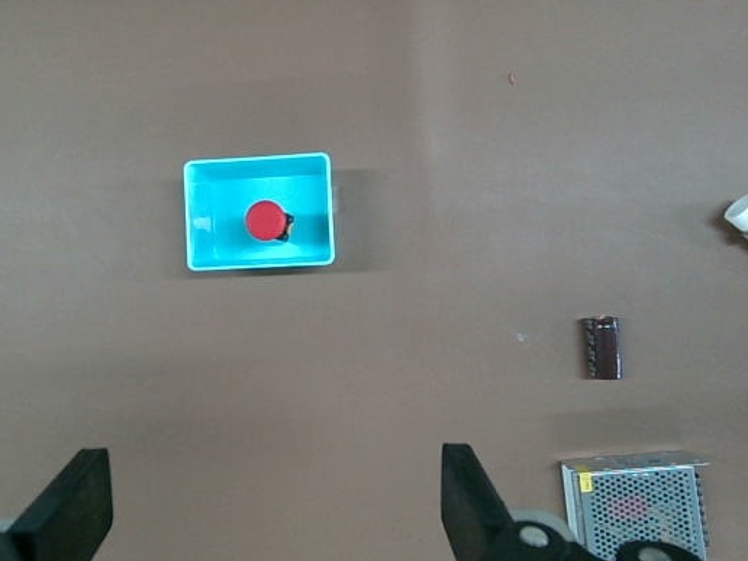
Question: Robot self-check: advance 20 centimeters in gripper direction; still short of the red button?
Answer: Yes.

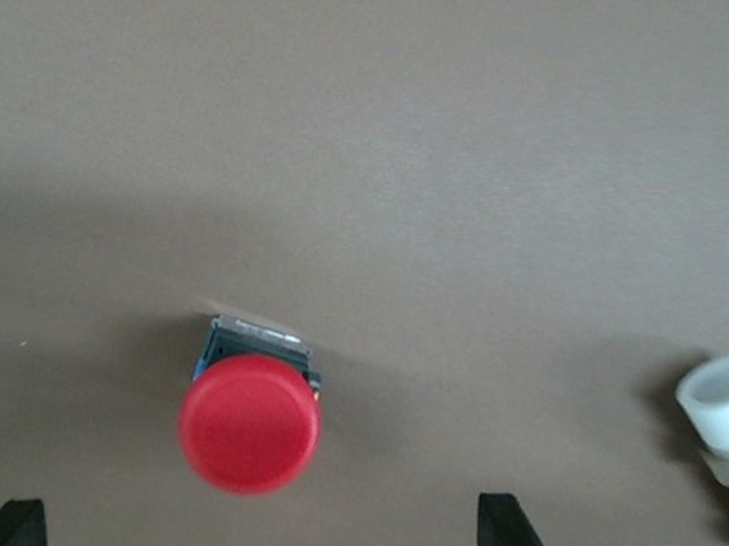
Question: Robot self-check: advance 6 centimeters in gripper direction; still short of the red button?
Answer: No.

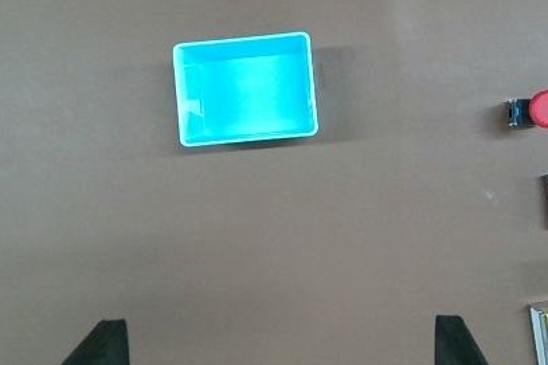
Question: Robot self-check: advance 23 centimeters in gripper direction; still short of the red button?
Answer: Yes.

